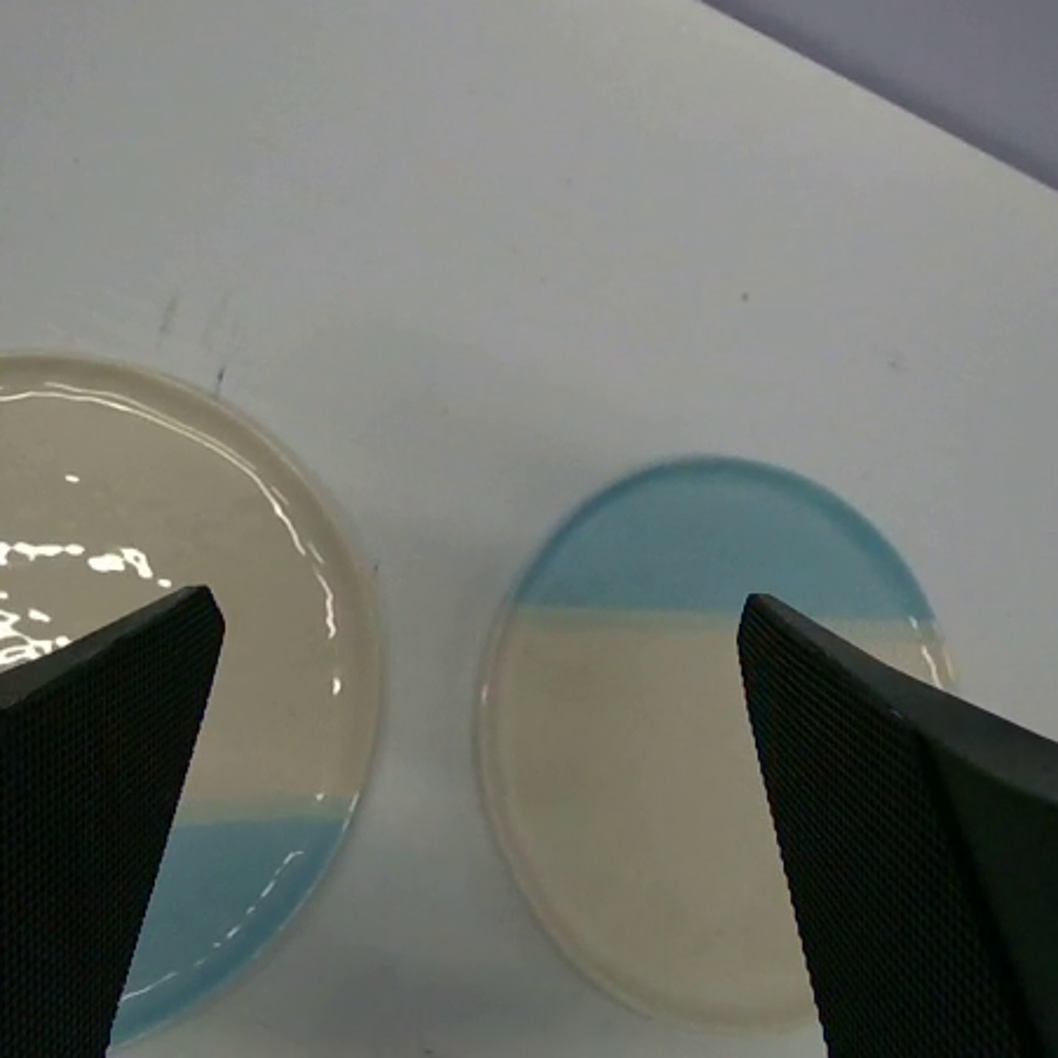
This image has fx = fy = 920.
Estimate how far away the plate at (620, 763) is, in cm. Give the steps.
Actual size ≈ 20.9 cm
Opposite edges: (592, 979), (795, 474)
Apparent size = √((795 − 592)² + (979 − 474)²) = 544 px
Depth = focal length × actual size ÷ apparent size = 920 × 20.9 ÷ 544 = 35.3 cm
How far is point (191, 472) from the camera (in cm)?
30.2
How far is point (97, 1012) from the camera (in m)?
0.109
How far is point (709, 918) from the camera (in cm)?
32.7
